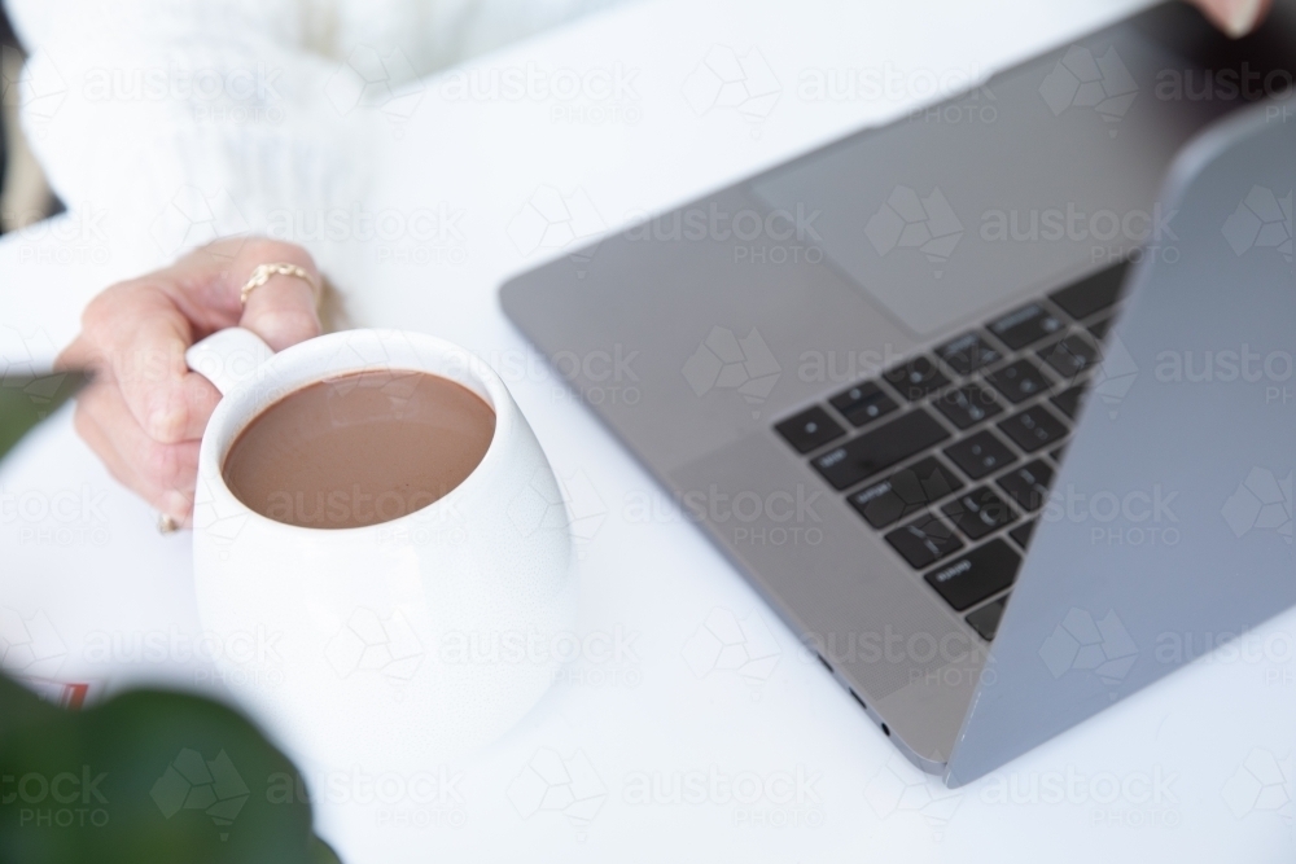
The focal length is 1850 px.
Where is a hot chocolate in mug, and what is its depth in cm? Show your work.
Pixel: (384, 584)
Opposite edges: (236, 328), (469, 748)
Size in pixels = √((469 − 236)² + (748 − 328)²) = 480 px
Physical size ≈ 12.4 cm
Depth = focal length × physical size / size in pixels = 1850 × 12.4 / 480 = 47.8 cm
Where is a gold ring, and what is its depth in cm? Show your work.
Pixel: (276, 271)
Opposite edges: (244, 283), (312, 276)
Size in pixels = √((312 − 244)² + (283 − 276)²) = 68 px
Physical size ≈ 2.3 cm
Depth = focal length × physical size / size in pixels = 1850 × 2.3 / 68 = 62.6 cm
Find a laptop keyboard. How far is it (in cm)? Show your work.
Pixel: (964, 442)
Opposite edges: (887, 540), (1122, 263)
Size in pixels = √((1122 − 887)² + (540 − 263)²) = 363 px
Physical size ≈ 11.3 cm
Depth = focal length × physical size / size in pixels = 1850 × 11.3 / 363 = 57.6 cm
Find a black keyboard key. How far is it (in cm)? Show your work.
Pixel: (880, 448)
Opposite edges: (821, 473), (940, 424)
Size in pixels = √((940 − 821)² + (473 − 424)²) = 129 px
Physical size ≈ 4.0 cm
Depth = focal length × physical size / size in pixels = 1850 × 4.0 / 129 = 57.4 cm
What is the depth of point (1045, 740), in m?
0.522
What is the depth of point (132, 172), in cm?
71.9
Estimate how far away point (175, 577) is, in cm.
57.8
